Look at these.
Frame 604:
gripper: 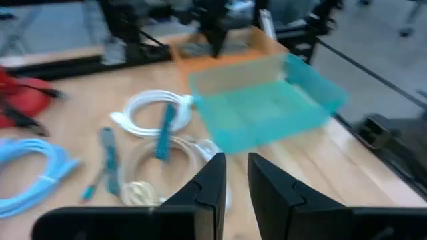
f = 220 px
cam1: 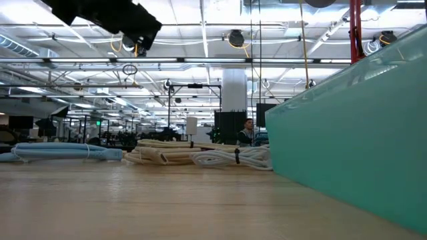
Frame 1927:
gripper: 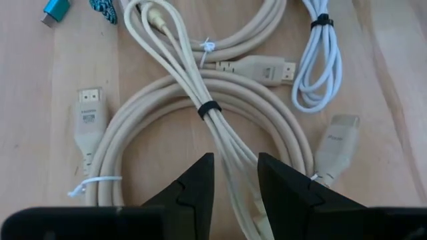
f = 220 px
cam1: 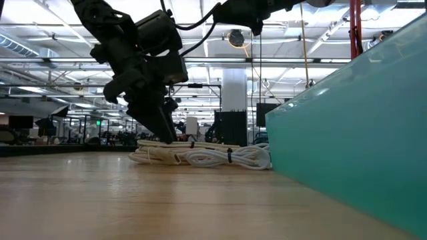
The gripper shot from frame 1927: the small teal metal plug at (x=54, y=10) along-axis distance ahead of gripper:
7.7 cm.
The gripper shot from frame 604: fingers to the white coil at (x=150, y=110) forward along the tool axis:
34.1 cm.
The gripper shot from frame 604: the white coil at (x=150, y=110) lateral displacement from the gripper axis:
Left 14.8 cm.
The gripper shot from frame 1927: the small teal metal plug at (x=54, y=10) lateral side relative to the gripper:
Left.
